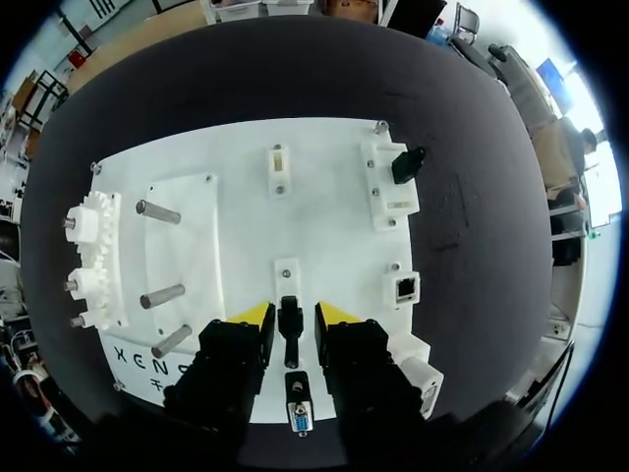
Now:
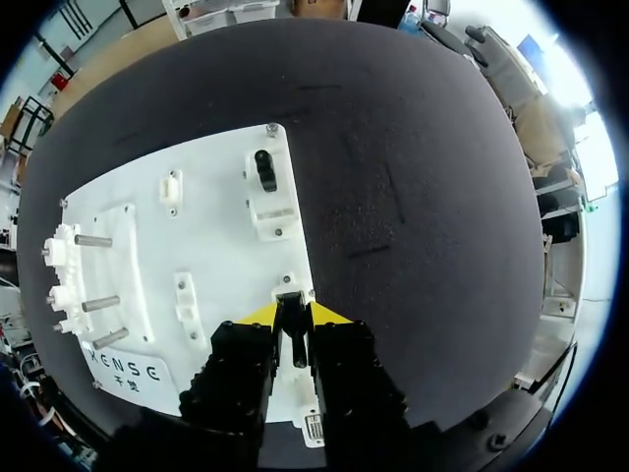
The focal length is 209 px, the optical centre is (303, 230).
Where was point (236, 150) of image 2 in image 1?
[347, 139]
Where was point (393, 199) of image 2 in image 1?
[461, 204]
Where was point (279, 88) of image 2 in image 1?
[371, 88]
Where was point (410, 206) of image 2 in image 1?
[471, 212]
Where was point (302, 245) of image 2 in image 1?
[407, 236]
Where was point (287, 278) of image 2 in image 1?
[396, 266]
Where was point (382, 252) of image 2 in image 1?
[454, 248]
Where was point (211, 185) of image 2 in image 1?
[324, 168]
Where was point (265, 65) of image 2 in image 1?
[353, 63]
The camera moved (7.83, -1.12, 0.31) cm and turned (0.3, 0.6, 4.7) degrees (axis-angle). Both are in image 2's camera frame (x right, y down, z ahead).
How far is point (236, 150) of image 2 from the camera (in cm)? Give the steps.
Match in image 1: (347, 139)
Lens distortion: too large to triangulate
Depth ≈ 14.7 cm
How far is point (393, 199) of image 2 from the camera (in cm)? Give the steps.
Match in image 1: (461, 204)
Lens distortion: too large to triangulate
Depth ≈ 16.1 cm
